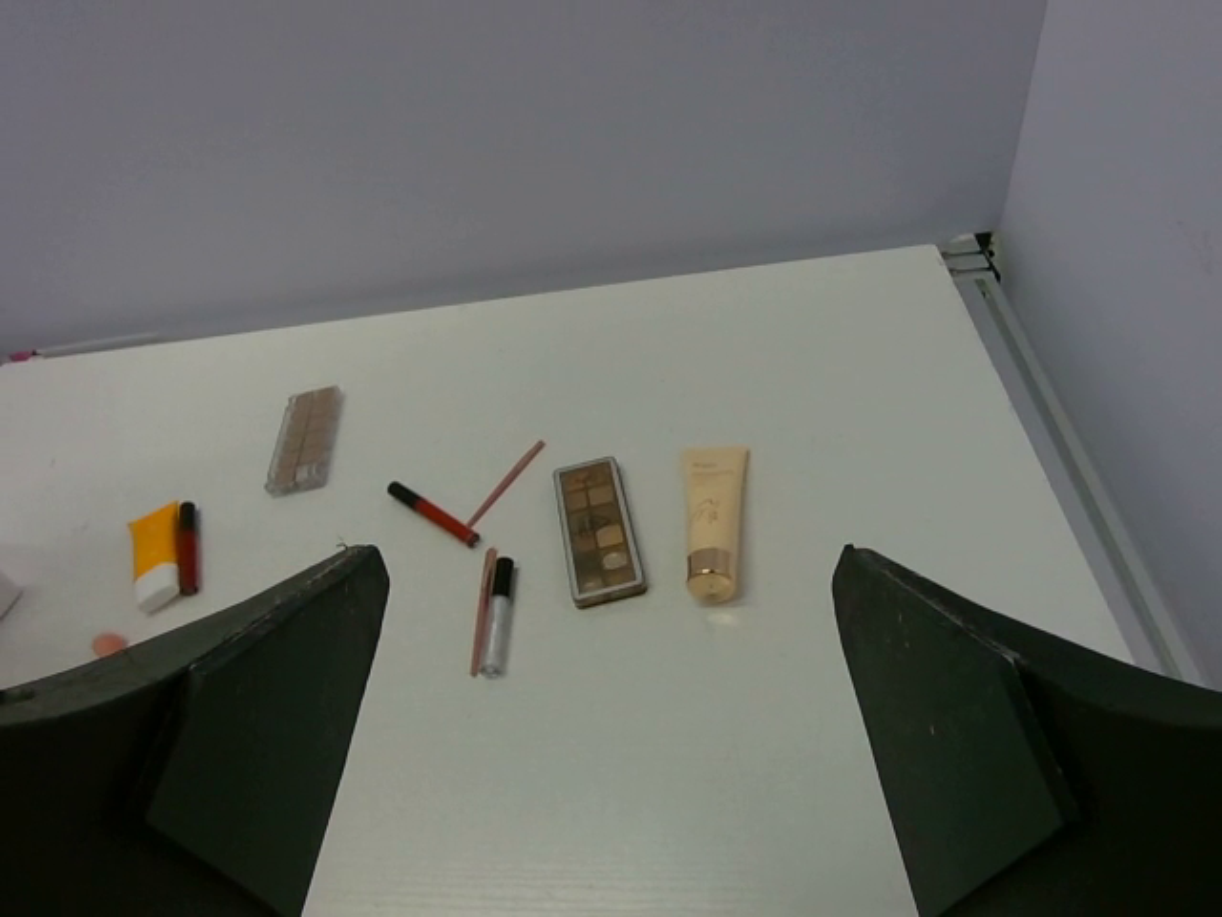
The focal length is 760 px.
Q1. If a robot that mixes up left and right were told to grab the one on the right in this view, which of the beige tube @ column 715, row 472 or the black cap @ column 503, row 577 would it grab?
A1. the black cap

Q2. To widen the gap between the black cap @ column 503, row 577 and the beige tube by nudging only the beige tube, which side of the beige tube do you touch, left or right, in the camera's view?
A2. left

